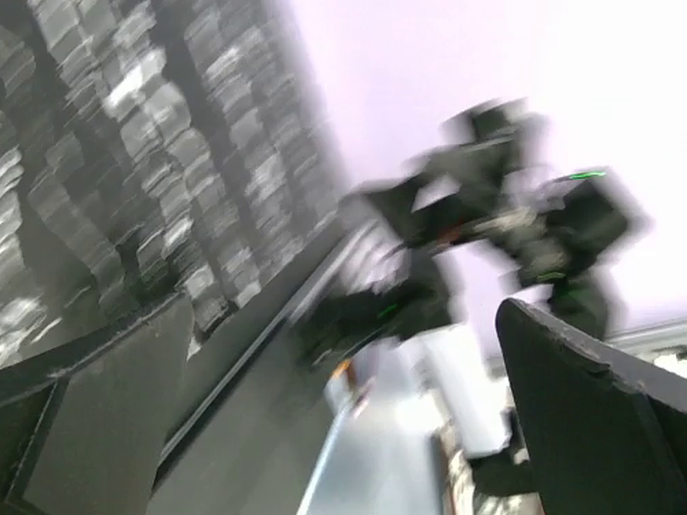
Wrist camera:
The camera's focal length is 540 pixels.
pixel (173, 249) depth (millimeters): 363
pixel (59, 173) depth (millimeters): 285
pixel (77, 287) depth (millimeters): 279
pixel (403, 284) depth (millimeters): 539
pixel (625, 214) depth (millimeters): 461
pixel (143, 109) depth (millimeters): 369
